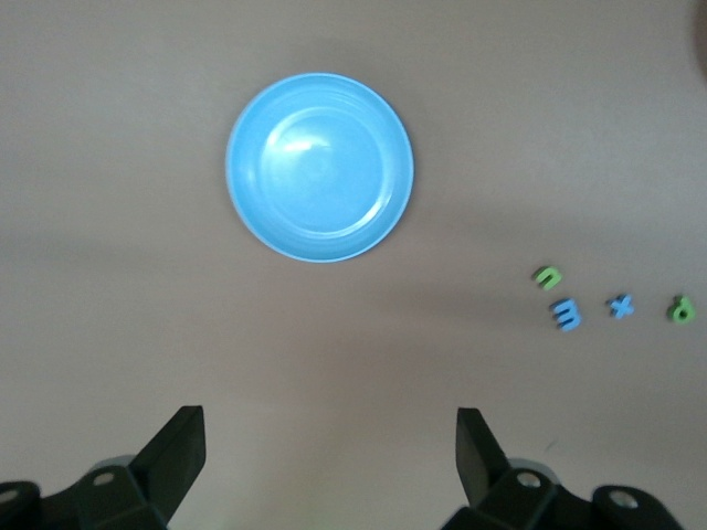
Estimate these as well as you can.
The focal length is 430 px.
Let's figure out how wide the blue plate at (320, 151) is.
199 mm.
